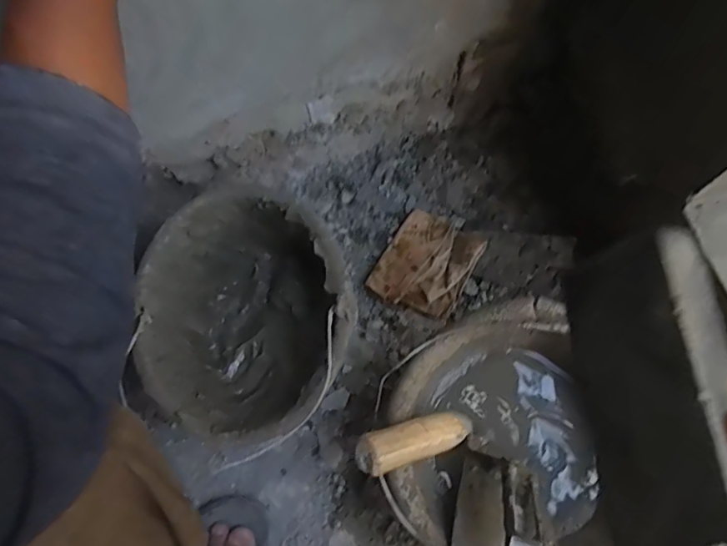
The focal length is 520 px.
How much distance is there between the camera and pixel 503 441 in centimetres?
53.2

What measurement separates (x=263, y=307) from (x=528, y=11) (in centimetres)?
44.0

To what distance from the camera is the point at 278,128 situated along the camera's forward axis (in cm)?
58.0

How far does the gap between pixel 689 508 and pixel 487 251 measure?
0.421 meters

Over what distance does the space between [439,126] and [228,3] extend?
370mm

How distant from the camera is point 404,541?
605mm

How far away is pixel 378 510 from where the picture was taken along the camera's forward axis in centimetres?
61.0

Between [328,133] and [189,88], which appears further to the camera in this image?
[328,133]

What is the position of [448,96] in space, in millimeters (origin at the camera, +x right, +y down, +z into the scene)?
(110, -228, 673)

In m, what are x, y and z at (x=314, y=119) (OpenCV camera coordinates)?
(-0.055, -0.174, 0.589)

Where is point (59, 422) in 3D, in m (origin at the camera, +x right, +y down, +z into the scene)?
(-0.141, 0.069, 0.241)

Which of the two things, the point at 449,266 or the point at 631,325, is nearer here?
the point at 631,325

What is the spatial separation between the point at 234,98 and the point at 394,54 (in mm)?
165

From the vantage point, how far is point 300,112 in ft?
1.855

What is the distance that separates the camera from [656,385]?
10.56 inches

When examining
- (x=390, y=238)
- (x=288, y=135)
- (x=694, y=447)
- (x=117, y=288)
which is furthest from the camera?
(x=390, y=238)

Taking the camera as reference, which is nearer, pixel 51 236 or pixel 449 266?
pixel 51 236

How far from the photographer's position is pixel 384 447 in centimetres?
42.4

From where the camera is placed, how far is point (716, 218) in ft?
1.527

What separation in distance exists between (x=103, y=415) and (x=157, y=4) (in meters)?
0.290

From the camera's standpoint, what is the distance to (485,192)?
0.697 meters

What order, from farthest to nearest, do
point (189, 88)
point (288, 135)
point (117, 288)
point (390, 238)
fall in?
point (390, 238) → point (288, 135) → point (189, 88) → point (117, 288)

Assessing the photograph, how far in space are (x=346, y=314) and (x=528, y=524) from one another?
23.7 cm
